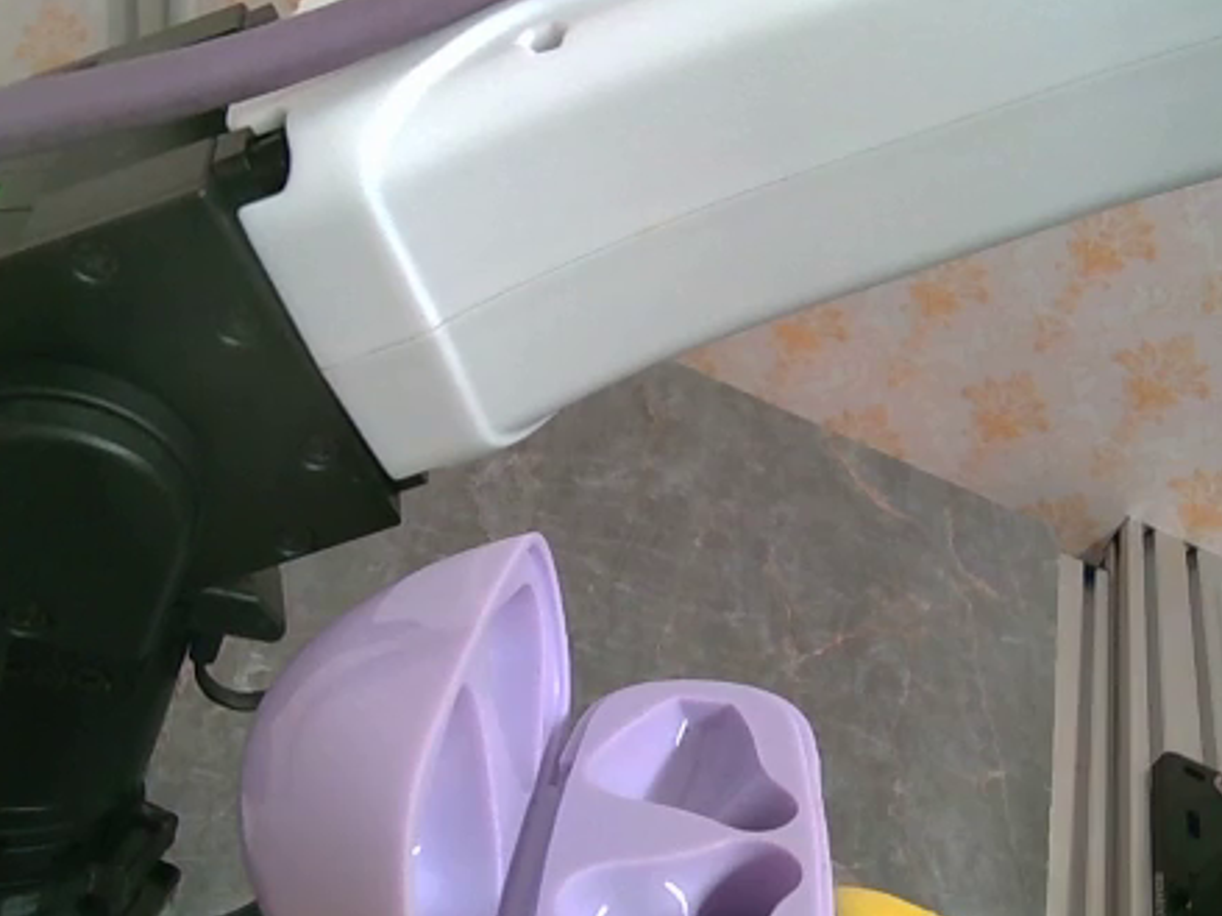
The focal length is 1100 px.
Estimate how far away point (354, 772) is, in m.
0.06
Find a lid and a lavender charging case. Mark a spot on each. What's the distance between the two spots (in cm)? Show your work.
Lid: pixel (402, 741), depth ≈ 6.4 cm
Lavender charging case: pixel (463, 856), depth ≈ 6.8 cm
Gap in the image plane ≈ 0.8 cm
Depth gap = 6.8 - 6.4 = 0.4 cm
Total distance = √(gap in the image plane² + depth gap²) = √(0.8² + 0.4²) = 0.9 cm
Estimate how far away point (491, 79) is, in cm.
13.6
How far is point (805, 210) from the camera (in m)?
0.15
